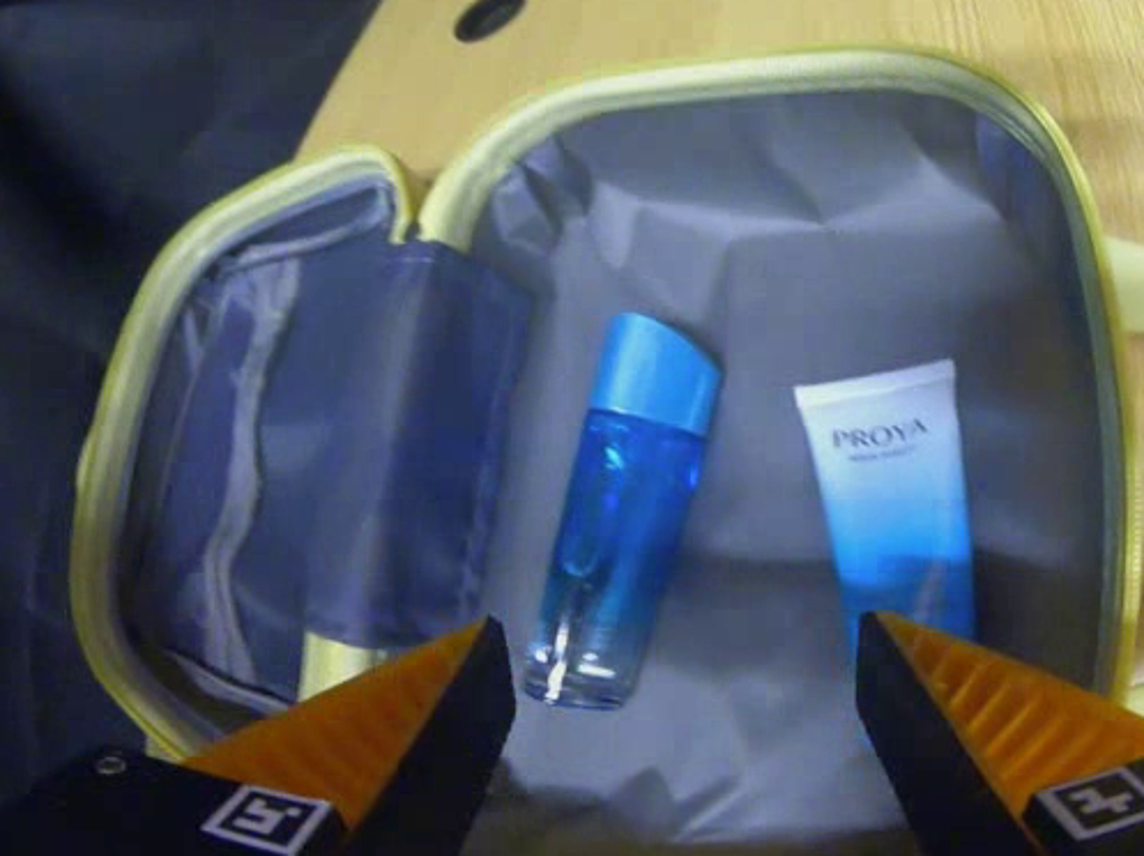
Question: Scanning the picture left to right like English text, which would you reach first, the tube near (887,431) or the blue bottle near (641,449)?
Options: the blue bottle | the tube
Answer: the blue bottle

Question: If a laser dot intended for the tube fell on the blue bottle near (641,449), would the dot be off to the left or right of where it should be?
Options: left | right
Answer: left

